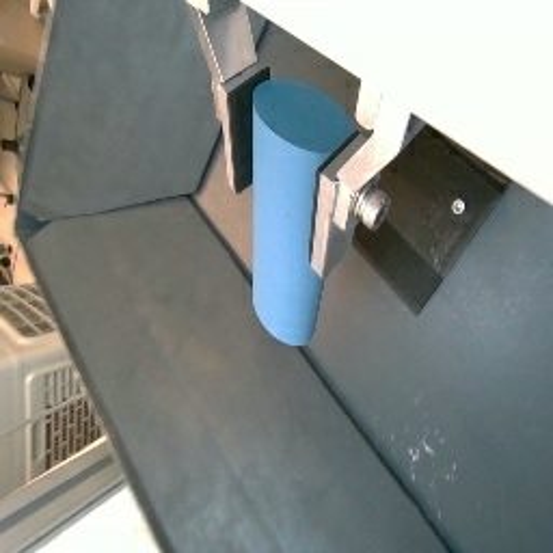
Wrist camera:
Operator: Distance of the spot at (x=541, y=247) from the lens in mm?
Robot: 276
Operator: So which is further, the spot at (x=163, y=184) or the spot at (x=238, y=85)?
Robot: spot at (x=163, y=184)
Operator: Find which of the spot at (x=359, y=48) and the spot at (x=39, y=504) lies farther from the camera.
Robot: spot at (x=39, y=504)
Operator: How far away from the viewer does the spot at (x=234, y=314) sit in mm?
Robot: 412
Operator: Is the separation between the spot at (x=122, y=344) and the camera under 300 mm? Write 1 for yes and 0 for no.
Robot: 0
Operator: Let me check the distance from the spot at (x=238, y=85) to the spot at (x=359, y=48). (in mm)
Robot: 67
